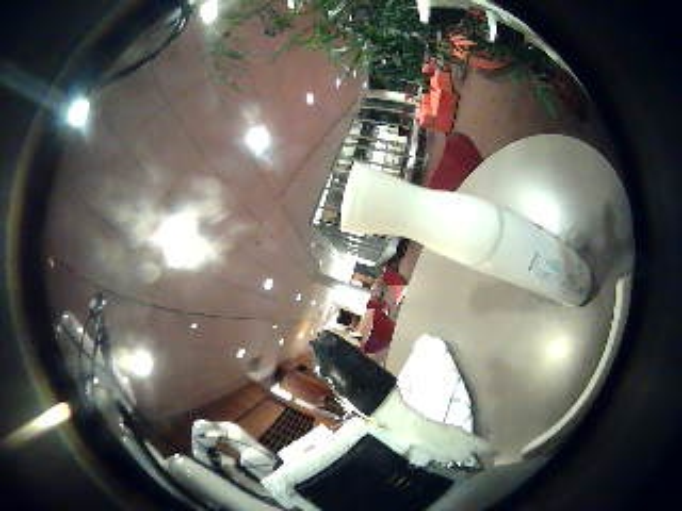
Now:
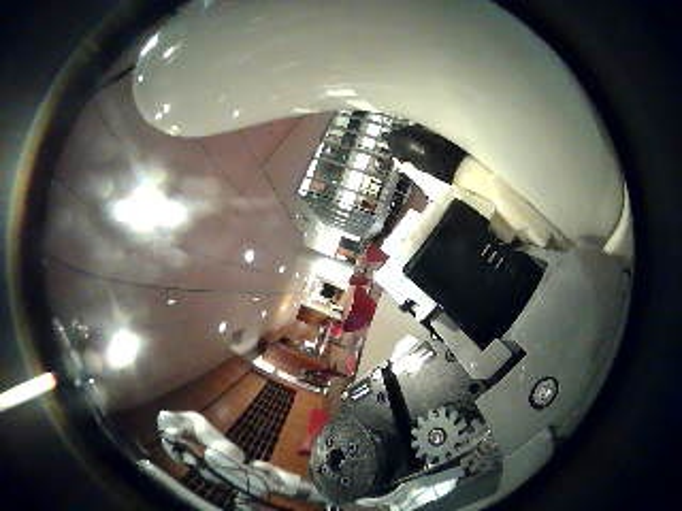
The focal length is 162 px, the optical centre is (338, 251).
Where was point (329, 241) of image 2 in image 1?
[344, 268]
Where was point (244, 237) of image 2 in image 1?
[260, 265]
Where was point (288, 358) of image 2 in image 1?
[307, 386]
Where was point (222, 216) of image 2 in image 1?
[242, 246]
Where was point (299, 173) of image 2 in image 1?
[312, 204]
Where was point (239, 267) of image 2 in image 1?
[256, 294]
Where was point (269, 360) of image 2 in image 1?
[286, 388]
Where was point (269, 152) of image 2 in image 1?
[284, 185]
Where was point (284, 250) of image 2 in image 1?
[300, 277]
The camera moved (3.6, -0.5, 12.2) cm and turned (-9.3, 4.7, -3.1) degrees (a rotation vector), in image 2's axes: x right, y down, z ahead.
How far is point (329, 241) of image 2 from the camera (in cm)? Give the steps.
Match in image 1: (344, 268)
Lens distortion: small
Without the rotation = (344, 268) rotated by (9.3, -4.7, 3.1) degrees = (330, 242)
Shift in x = 330 − 329 = 1 px, too small to triangulate
Depth by eye ≈ 620.1 cm
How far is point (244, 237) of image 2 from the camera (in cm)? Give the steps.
Match in image 1: (260, 265)
Lens distortion: too large to triangulate
Depth by eye ≈ 308.8 cm
